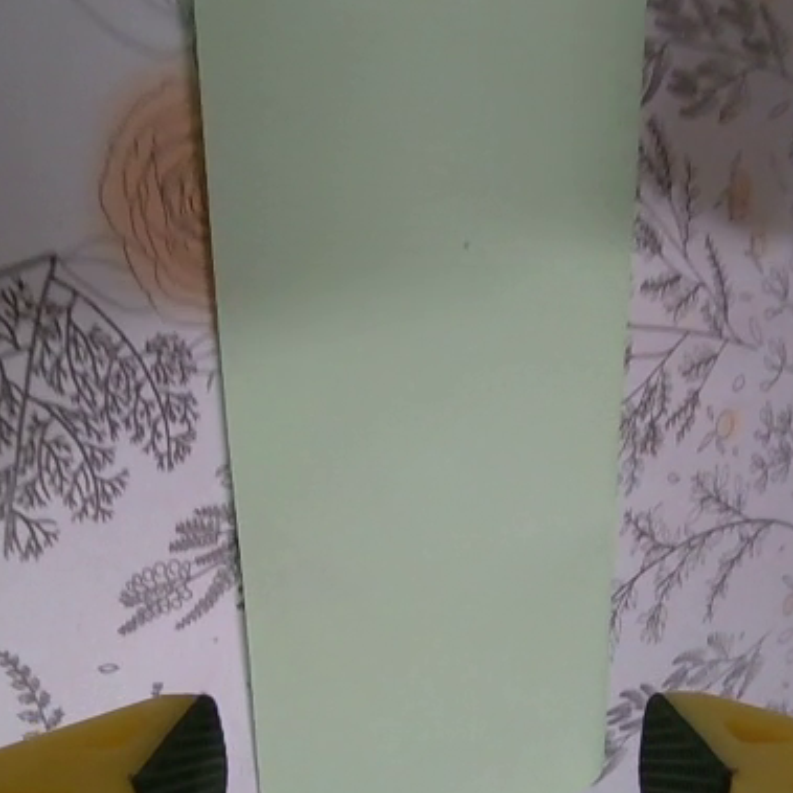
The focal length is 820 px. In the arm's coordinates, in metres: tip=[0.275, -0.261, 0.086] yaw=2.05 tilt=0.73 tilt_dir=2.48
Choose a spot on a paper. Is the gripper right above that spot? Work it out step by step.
Paper: pixel (421, 164)
Going straight down, the gripper lands at: (184, 575)
Offset right in the picture ≈ 0.054 m
Offset up in the picture ≈ 0.076 m
Picture right, in the arm's axes = (cos(yaw), sin(yaw)) = (cos(2.05), sin(2.05)) = (-0.461, 0.887)
Picture up, in the arm's axes = (-sin(yaw), cos(yaw)) = (-0.887, -0.461)
Move = offset right · picture right + offset up · picture up = 0.054 · (-0.461, 0.887) + 0.076 · (-0.887, -0.461) = (-0.092, 0.013) m
New position = tip + move = (0.275, -0.261) + (-0.092, 0.013) = (0.183, -0.248) m
Length of the move = √((-0.092)² + 0.013²) = 0.093 m
Lined up (within 0.02 m)? 0.093 ≥ 0.02, so no
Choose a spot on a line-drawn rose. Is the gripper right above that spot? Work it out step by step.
Line-drawn rose: pixel (151, 185)
Going straight down, the gripper lands at: (184, 575)
Offset right in the picture ≈ -0.003 m
Offset up in the picture ≈ 0.069 m
Picture right, in the arm's axes = (cos(yaw), sin(yaw)) = (cos(2.05), sin(2.05)) = (-0.461, 0.887)
Picture up, in the arm's axes = (-sin(yaw), cos(yaw)) = (-0.887, -0.461)
Move = offset right · picture right + offset up · picture up = -0.003 · (-0.461, 0.887) + 0.069 · (-0.887, -0.461) = (-0.060, -0.034) m
New position = tip + move = (0.275, -0.261) + (-0.060, -0.034) = (0.215, -0.295) m
Length of the move = √((-0.060)² + (-0.034)²) = 0.069 m
Lined up (within 0.02 m)? 0.069 ≥ 0.02, so no
